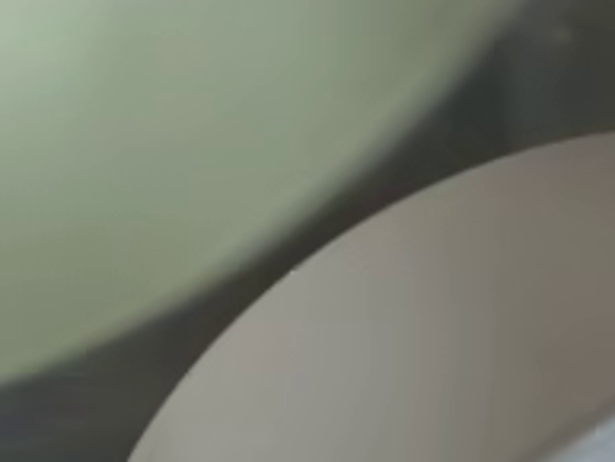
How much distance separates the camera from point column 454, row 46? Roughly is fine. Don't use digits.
Fourteen centimetres
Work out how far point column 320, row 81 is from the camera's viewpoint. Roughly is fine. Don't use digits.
Fourteen centimetres
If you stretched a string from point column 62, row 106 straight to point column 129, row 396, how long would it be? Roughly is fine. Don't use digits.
Six centimetres
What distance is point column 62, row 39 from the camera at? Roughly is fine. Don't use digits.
Fifteen centimetres
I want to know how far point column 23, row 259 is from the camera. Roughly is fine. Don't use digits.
Thirteen centimetres
